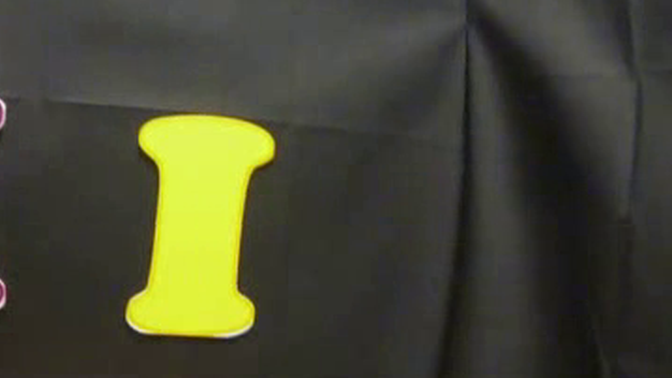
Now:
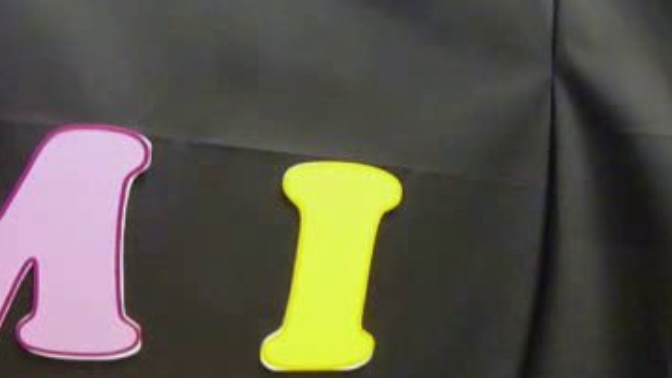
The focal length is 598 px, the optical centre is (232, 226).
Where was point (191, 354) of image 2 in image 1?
[61, 314]
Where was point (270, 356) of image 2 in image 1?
[137, 318]
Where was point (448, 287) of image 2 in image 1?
[340, 249]
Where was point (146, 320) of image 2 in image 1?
[8, 276]
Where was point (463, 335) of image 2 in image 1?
[363, 303]
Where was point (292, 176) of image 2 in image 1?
[149, 131]
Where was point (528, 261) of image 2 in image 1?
[443, 223]
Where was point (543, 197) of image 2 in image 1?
[459, 153]
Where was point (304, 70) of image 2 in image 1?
[164, 27]
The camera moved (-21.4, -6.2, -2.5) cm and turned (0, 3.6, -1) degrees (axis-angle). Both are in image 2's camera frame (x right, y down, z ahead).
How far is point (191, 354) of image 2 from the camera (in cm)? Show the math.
In image 1: (61, 314)
Lens distortion: too large to triangulate
Depth ≈ 71.8 cm
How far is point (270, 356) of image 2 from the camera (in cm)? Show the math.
In image 1: (137, 318)
Lens distortion: too large to triangulate
Depth ≈ 74.0 cm
